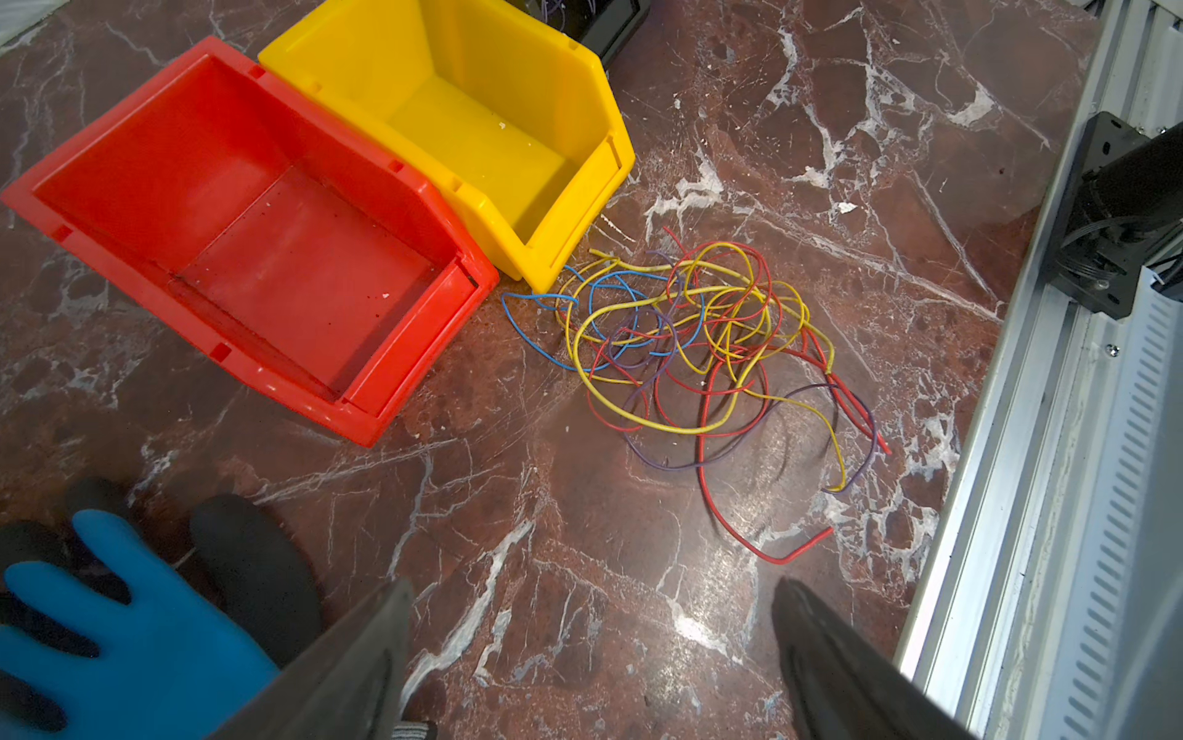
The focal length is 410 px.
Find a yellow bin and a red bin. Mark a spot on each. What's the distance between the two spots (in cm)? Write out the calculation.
Yellow bin: at (462, 83), depth ≈ 31.2 cm
Red bin: at (256, 222), depth ≈ 27.3 cm
Offset across the image ≈ 16.6 cm
Depth offset = 31.2 − 27.3 = 3.9 cm
Straight-line distance = √(offset across the image² + depth offset²) = √(16.6² + 3.9²) = 17.1 cm
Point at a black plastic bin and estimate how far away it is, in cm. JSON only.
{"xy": [601, 24], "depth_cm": 30.1}
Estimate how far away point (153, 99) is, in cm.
20.6
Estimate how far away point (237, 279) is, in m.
0.262
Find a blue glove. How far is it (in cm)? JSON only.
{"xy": [178, 669], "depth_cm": 18.7}
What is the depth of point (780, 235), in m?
0.324
